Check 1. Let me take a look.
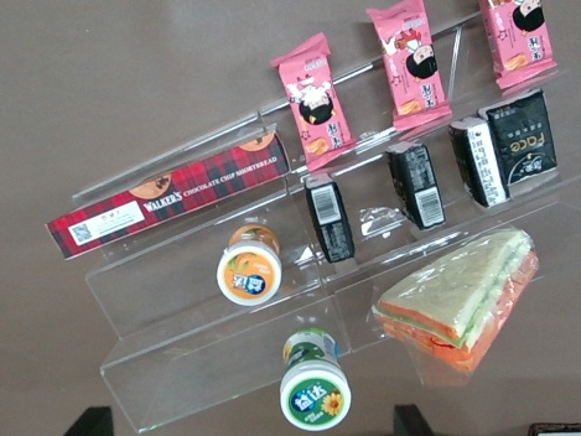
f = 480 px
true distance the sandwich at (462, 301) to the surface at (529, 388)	377 millimeters
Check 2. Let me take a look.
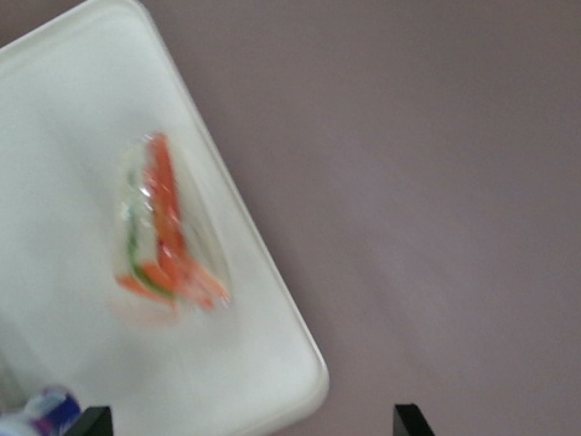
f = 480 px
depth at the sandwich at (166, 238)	379 millimeters
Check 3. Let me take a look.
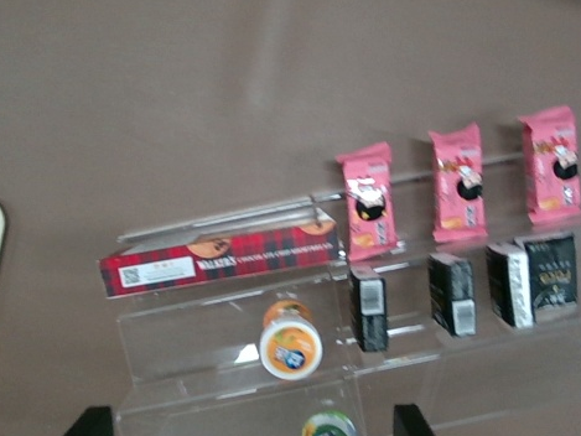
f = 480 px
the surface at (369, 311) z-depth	446 millimeters
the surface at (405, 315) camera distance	591 millimeters
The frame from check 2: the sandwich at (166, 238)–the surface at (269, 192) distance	91 millimeters
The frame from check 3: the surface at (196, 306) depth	581 millimeters
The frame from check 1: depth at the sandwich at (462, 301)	343 millimeters
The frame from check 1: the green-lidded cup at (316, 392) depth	362 millimeters
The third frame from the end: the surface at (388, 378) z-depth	616 millimeters
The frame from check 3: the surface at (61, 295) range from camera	582 millimeters
